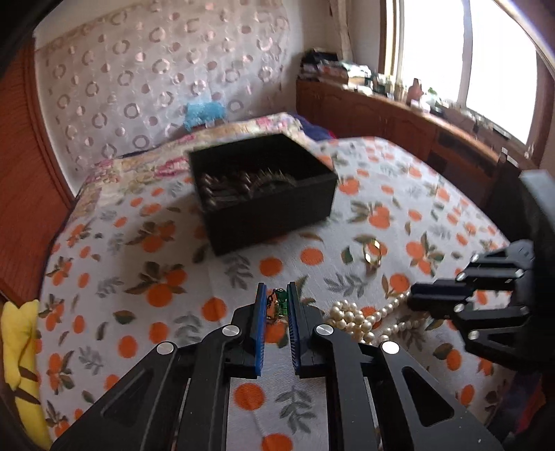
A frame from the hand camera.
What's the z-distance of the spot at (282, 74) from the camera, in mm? 1661 mm
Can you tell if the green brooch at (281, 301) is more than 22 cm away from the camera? no
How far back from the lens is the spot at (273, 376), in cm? 12.4 cm
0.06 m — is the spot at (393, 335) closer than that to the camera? no
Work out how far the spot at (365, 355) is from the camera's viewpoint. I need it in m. 0.069 m
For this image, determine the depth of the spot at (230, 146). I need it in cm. 24.7 cm
